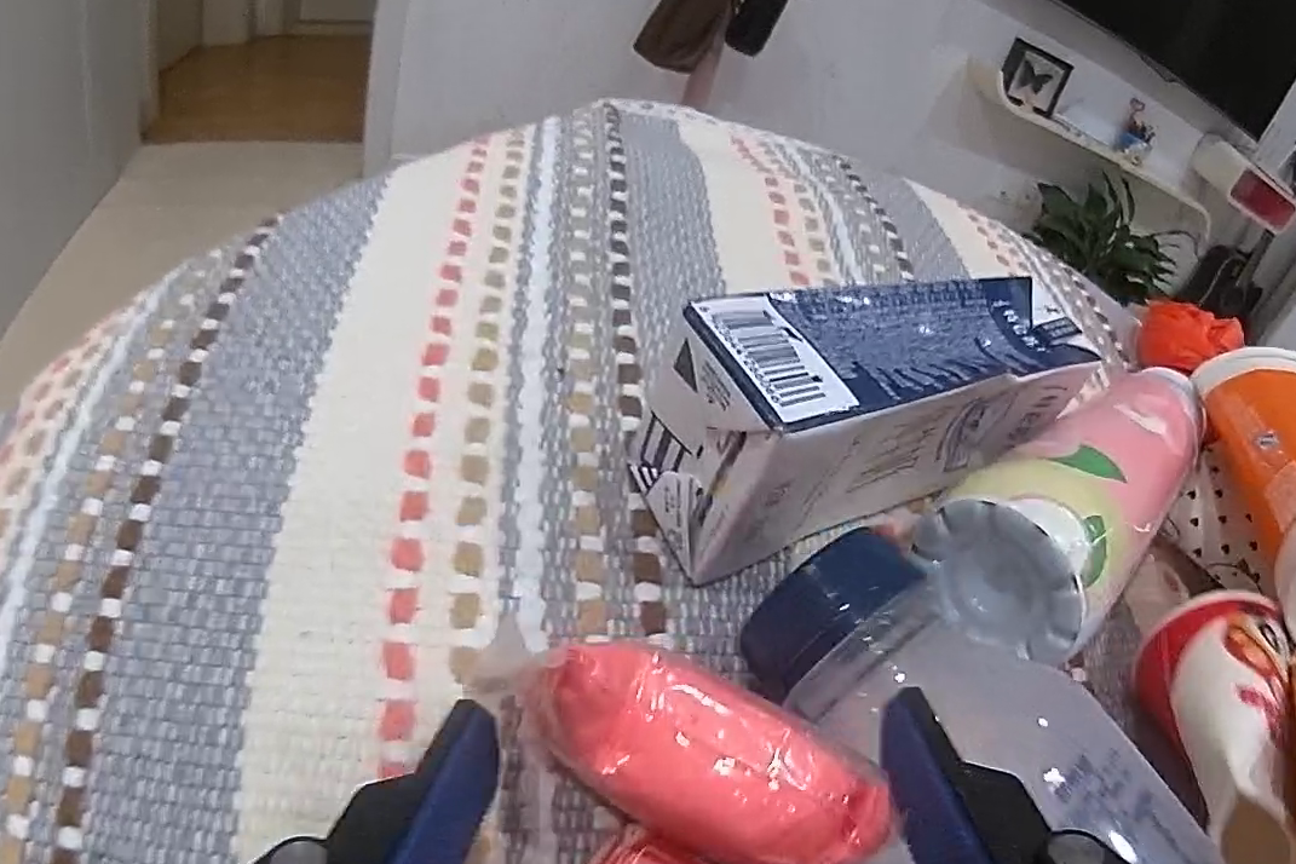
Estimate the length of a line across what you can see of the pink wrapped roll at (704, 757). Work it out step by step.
Real span ≈ 2.6 cm
Opposite edges: (662, 836), (742, 688)
Apparent span = √((742 − 662)² + (836 − 688)²) = 168 px
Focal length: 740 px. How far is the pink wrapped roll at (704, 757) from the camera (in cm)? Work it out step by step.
Distance = focal length × real span / apparent span = 740 × 2.6 / 168 = 11.5 cm
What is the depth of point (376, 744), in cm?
11.8
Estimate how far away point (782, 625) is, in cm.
13.0
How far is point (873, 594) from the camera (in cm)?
13.0
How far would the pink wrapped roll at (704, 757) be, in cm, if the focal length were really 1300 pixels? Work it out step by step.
Distance = focal length × real span / apparent span = 1300 × 2.6 / 168 = 20.1 cm
